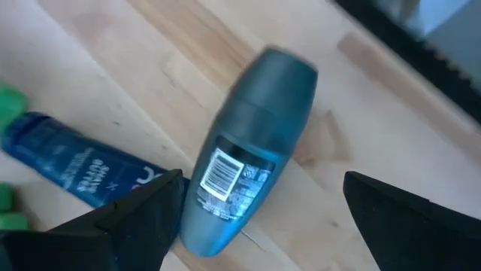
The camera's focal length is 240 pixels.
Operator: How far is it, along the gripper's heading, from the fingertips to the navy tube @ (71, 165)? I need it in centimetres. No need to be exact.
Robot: Roughly 3 centimetres.
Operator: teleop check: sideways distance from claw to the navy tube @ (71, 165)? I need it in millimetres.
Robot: Left by 108 millimetres.
